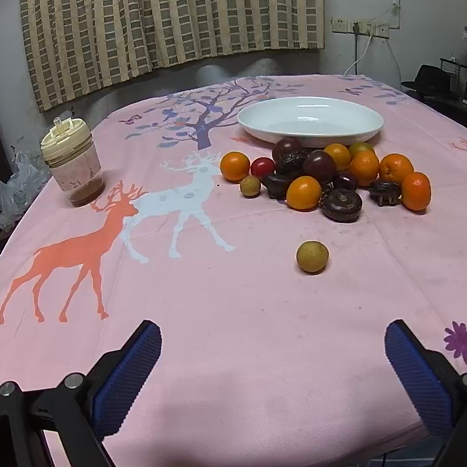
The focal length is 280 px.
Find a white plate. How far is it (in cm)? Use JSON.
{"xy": [316, 121], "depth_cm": 48.3}
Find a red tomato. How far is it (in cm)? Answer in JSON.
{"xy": [262, 166], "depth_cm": 32.7}
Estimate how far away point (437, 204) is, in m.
0.28
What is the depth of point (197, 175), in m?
0.36
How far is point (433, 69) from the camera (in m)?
1.01
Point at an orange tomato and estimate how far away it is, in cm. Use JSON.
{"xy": [304, 190], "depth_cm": 27.5}
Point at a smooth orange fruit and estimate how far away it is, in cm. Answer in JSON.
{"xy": [415, 186], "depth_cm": 25.8}
